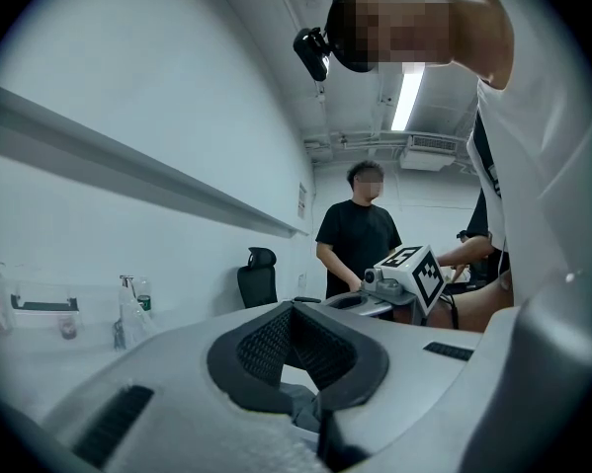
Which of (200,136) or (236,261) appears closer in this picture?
(200,136)

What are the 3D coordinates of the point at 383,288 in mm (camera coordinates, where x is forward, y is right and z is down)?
(181, 117, 70)

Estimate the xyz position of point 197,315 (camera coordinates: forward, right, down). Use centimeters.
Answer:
(80.4, -63.4, 52.2)

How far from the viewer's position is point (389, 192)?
2.278m

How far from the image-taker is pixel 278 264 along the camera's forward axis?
5.785 ft

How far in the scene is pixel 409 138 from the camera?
1.649m

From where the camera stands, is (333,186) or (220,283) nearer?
(220,283)

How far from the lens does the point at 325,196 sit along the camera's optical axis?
2557 millimetres

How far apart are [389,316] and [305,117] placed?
229.8 cm

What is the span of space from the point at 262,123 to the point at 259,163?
1.275 feet

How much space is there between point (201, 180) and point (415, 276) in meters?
0.869

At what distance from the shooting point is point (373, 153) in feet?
7.471

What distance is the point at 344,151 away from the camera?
7.719 feet

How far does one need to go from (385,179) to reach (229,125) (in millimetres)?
2530

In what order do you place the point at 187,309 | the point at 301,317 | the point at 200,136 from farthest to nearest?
the point at 187,309 → the point at 200,136 → the point at 301,317

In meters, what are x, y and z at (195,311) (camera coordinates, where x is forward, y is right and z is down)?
(0.793, -0.637, 0.488)

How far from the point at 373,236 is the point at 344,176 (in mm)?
2032

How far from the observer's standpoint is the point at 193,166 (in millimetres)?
602

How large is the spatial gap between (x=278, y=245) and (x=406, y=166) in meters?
2.461

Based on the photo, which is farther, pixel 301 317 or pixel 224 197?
pixel 224 197

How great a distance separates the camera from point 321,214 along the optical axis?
2.547 metres

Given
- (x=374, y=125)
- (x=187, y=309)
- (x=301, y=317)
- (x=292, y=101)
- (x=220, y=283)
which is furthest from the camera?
(x=374, y=125)

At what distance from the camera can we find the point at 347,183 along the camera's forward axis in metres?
2.472
